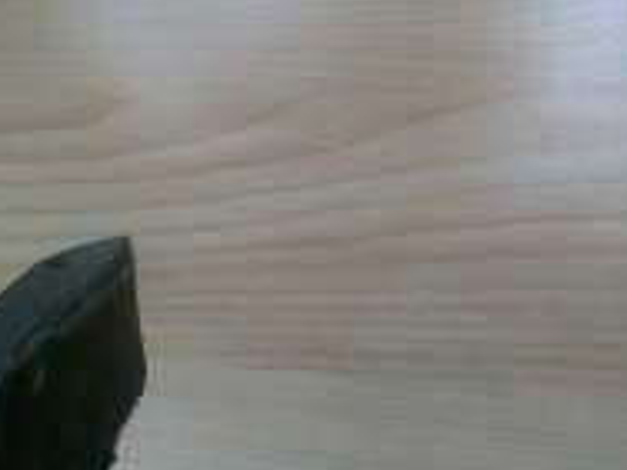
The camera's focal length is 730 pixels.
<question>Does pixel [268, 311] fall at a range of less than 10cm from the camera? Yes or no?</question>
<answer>No.</answer>
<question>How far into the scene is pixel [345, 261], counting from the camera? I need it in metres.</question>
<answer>0.159m.</answer>
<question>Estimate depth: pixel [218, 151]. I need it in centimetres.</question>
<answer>19.3cm or so.</answer>
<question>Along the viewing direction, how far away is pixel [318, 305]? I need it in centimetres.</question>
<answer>I'd estimate 15.2cm.</answer>
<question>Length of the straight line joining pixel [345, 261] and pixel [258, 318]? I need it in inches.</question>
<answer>Straight line: 0.9in.</answer>
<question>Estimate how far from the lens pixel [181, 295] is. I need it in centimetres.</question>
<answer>Somewhere near 16.2cm.</answer>
